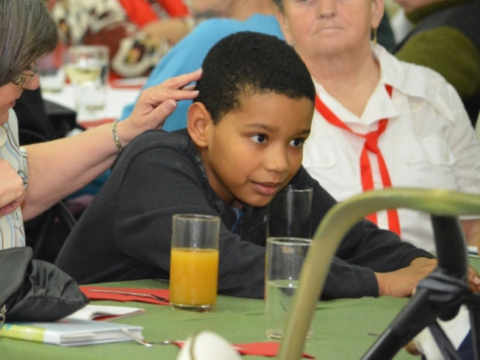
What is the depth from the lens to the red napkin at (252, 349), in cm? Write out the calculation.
Edges: (175, 345), (306, 353)
True span parallel to the image plane: about 17.5 cm
Span in pixels = sqrt((306 - 175)^2 + (353 - 345)^2) = 131 px
Focal length: about 3170 px
Distance from the camera = focal length * true span / span in pixels = 3170 * 17.5 / 131 = 423.5 cm
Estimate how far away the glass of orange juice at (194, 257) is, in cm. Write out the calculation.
Edges: (196, 214), (192, 310)
True span parallel to the image plane: about 13.5 cm
Span in pixels = sqrt((196 - 192)^2 + (310 - 214)^2) = 96 px
Distance from the camera = focal length * true span / span in pixels = 3170 * 13.5 / 96 = 445.8 cm
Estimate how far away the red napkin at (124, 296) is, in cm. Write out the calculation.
Edges: (83, 293), (169, 297)
True span parallel to the image plane: about 12.2 cm
Span in pixels = sqrt((169 - 83)^2 + (297 - 293)^2) = 86 px
Distance from the camera = focal length * true span / span in pixels = 3170 * 12.2 / 86 = 449.7 cm
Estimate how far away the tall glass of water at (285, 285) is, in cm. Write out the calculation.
Edges: (284, 237), (280, 339)
True span parallel to the image plane: about 14.0 cm
Span in pixels = sqrt((284 - 280)^2 + (339 - 237)^2) = 102 px
Distance from the camera = focal length * true span / span in pixels = 3170 * 14.0 / 102 = 435.1 cm
